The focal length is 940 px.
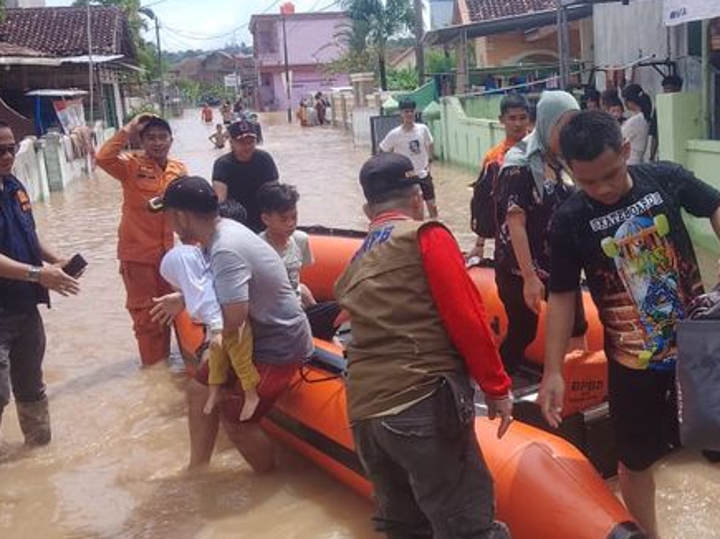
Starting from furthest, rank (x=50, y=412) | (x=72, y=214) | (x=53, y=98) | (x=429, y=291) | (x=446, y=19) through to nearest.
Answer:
(x=446, y=19) → (x=53, y=98) → (x=72, y=214) → (x=50, y=412) → (x=429, y=291)

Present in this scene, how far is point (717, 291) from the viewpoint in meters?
2.82

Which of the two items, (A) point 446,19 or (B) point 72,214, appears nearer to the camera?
(B) point 72,214

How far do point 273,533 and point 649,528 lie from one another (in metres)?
1.63

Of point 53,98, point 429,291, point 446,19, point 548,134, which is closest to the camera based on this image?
point 429,291

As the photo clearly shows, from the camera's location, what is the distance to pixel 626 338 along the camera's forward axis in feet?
9.74

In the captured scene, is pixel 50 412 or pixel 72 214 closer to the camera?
pixel 50 412

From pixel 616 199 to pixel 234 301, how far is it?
1.66 m

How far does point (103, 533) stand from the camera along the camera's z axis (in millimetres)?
4329

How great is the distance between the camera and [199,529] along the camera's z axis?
422 cm

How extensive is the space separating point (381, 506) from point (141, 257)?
3.40 meters

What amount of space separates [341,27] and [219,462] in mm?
48216

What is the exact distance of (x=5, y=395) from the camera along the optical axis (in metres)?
4.97

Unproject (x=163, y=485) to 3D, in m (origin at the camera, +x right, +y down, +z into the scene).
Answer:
(-0.96, 1.06, 4.76)

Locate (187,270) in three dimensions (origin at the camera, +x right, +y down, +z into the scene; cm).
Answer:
(-74, 0, 414)

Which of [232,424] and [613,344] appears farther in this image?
[232,424]

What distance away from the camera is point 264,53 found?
63.3m

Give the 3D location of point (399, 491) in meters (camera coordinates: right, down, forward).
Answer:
(0.13, 0.69, 2.94)

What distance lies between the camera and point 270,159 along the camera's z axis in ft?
19.4

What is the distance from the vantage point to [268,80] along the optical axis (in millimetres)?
63442

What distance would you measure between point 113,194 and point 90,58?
3430 millimetres

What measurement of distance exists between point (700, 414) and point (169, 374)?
4.35m

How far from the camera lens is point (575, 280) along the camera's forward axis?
303 cm
